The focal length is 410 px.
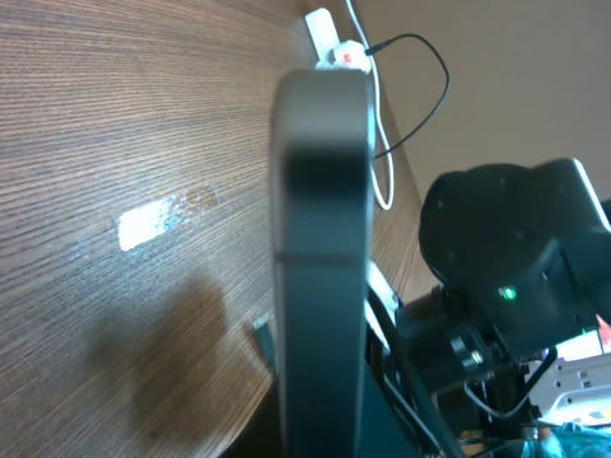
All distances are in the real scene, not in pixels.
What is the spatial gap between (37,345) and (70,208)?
6.2 centimetres

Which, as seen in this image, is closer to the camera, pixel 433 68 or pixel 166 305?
pixel 166 305

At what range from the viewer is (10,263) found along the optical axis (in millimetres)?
166

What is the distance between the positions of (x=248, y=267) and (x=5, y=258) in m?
0.157

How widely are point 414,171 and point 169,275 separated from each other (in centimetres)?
80.7

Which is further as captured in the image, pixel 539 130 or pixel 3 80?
pixel 539 130

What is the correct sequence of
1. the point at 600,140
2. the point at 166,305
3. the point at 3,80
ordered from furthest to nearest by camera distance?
the point at 600,140 → the point at 166,305 → the point at 3,80

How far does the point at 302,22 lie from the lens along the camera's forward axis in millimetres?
545

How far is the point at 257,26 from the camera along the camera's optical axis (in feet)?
1.383

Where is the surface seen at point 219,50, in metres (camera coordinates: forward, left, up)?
(0.345, 0.071, 0.148)

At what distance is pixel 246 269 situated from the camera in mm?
298

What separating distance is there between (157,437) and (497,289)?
0.561 feet

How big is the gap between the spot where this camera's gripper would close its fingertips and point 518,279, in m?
0.100

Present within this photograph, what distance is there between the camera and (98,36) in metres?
0.235

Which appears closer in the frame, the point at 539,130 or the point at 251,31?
the point at 251,31

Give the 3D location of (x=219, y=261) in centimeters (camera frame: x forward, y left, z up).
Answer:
(27.5, 5.6, -2.1)

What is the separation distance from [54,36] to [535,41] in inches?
34.43

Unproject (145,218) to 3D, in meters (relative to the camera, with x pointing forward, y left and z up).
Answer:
(0.230, 0.087, 0.006)

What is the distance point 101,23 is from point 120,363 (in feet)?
0.613

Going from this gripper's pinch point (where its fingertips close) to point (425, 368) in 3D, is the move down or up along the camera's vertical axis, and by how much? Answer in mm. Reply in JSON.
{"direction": "down", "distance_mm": 44}

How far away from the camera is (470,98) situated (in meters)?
0.869

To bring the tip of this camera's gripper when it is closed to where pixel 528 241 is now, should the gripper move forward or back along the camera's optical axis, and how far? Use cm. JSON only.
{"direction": "forward", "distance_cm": 6.0}

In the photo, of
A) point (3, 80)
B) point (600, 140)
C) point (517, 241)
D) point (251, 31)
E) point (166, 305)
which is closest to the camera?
point (517, 241)

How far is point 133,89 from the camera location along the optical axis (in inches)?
9.72

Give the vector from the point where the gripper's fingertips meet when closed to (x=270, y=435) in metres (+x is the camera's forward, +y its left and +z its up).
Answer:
(-0.035, 0.009, 0.004)

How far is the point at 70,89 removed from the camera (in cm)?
21.0

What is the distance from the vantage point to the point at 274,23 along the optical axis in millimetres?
460
